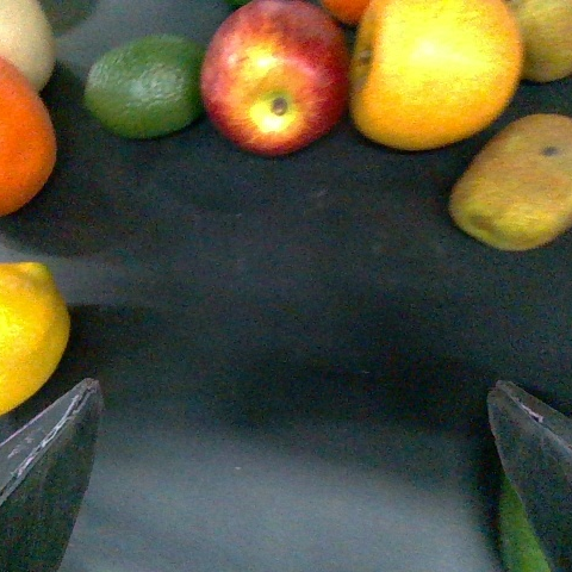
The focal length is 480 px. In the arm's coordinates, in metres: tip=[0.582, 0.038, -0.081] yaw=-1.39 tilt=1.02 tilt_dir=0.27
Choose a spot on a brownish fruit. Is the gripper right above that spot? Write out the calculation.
Brownish fruit: at (534, 179)
Spot straight below the gripper: (306, 474)
Gap right in the image: about 0.106 m
Gap up in the image: about 0.116 m
Image right, in the arm's axes = (cos(yaw), sin(yaw)) = (cos(-1.39), sin(-1.39)) = (0.180, -0.984)
Image up, in the arm's axes = (-sin(yaw), cos(yaw)) = (0.984, 0.180)
Move = gap right * image right + gap up * image up = 0.106 * (0.180, -0.984) + 0.116 * (0.984, 0.180) = (0.133, -0.083) m
Goal = tip + move = (0.582, 0.038) + (0.133, -0.083) = (0.715, -0.045) m
Length of the move = sqrt(0.133^2 + (-0.083)^2) = 0.157 m
Lined up (within 0.02 m)? 0.157 >= 0.02, so no
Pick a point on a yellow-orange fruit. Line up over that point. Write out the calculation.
Yellow-orange fruit: at (433, 64)
Spot straight below the gripper: (306, 474)
Gap right in the image: about 0.065 m
Gap up in the image: about 0.166 m
Image right, in the arm's axes = (cos(yaw), sin(yaw)) = (cos(-1.39), sin(-1.39)) = (0.180, -0.984)
Image up, in the arm's axes = (-sin(yaw), cos(yaw)) = (0.984, 0.180)
Move = gap right * image right + gap up * image up = 0.065 * (0.180, -0.984) + 0.166 * (0.984, 0.180) = (0.175, -0.034) m
Goal = tip + move = (0.582, 0.038) + (0.175, -0.034) = (0.757, 0.004) m
Length of the move = sqrt(0.175^2 + (-0.034)^2) = 0.178 m
Lined up already (within 0.02 m)? 0.178 >= 0.02, so no
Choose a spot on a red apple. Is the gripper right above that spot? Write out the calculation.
Red apple: at (277, 73)
Spot straight below the gripper: (306, 474)
Gap right in the image: about -0.006 m
Gap up in the image: about 0.174 m
Image right, in the arm's axes = (cos(yaw), sin(yaw)) = (cos(-1.39), sin(-1.39)) = (0.180, -0.984)
Image up, in the arm's axes = (-sin(yaw), cos(yaw)) = (0.984, 0.180)
Move = gap right * image right + gap up * image up = -0.006 * (0.180, -0.984) + 0.174 * (0.984, 0.180) = (0.170, 0.037) m
Goal = tip + move = (0.582, 0.038) + (0.170, 0.037) = (0.752, 0.075) m
Length of the move = sqrt(0.170^2 + 0.037^2) = 0.174 m
Lined up (within 0.02 m)? 0.174 >= 0.02, so no
